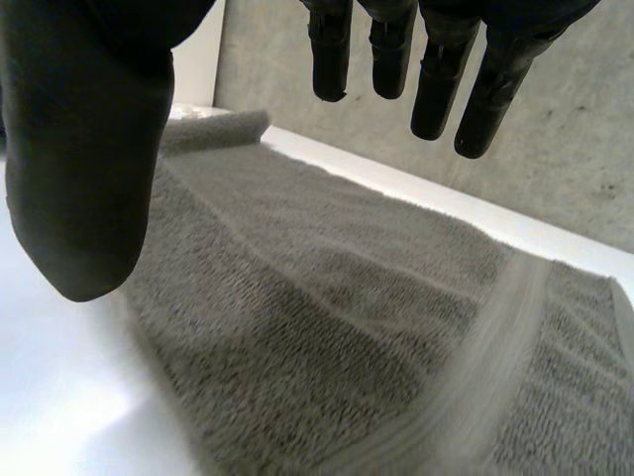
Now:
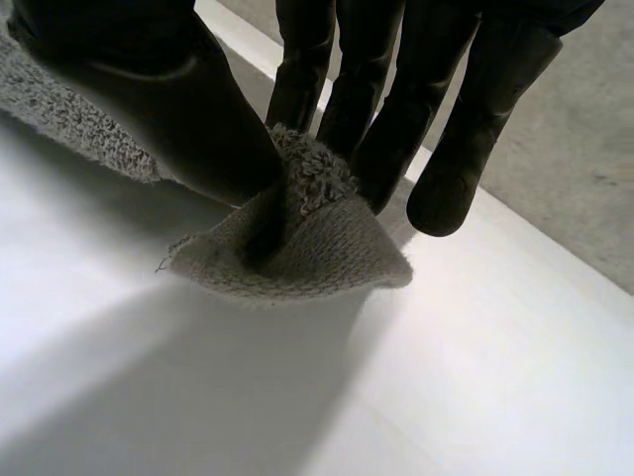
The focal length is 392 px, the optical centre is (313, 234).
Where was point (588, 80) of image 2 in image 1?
out of view
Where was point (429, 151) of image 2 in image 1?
[568, 232]
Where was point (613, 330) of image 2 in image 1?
out of view
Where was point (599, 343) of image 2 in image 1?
out of view
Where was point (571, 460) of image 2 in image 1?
out of view
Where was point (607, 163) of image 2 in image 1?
out of view
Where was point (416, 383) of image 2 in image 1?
out of view
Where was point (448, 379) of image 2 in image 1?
out of view
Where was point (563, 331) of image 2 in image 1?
out of view
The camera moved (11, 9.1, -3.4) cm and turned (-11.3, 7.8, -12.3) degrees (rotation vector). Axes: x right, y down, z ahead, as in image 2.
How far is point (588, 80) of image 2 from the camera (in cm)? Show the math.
In image 1: out of view, so can't triangulate
Depth ~ 53.0 cm
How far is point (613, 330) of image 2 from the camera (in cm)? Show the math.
In image 1: out of view, so can't triangulate
Depth ~ 39.2 cm
